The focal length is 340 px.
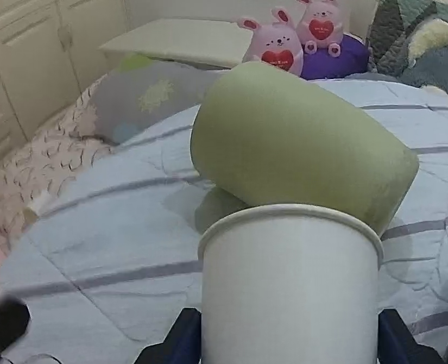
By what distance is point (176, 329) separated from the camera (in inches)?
3.85

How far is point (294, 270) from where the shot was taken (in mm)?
91

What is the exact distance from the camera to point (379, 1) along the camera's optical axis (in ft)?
2.479

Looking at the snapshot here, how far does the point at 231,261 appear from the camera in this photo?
0.329 ft

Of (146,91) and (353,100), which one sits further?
(146,91)

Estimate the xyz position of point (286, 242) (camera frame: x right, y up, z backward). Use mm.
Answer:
(18, -17, -95)

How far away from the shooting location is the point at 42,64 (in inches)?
56.93

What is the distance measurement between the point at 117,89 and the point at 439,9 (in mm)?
985

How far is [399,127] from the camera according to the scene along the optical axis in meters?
0.246

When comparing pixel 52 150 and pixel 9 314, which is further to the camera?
pixel 52 150

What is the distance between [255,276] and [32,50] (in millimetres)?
1745

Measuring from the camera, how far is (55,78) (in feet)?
5.072

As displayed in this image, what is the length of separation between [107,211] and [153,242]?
0.149 feet

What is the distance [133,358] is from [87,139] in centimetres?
109.6

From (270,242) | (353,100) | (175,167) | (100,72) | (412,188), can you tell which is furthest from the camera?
(100,72)

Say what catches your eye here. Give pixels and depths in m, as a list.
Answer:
- large green cup (299, 153): 0.147 m
- pale blue striped quilt (109, 250): 0.186 m
- white paper cup (287, 348): 0.081 m

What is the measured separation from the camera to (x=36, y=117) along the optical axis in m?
1.532

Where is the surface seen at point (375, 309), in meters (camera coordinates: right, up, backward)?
(0.049, -0.041, -0.095)
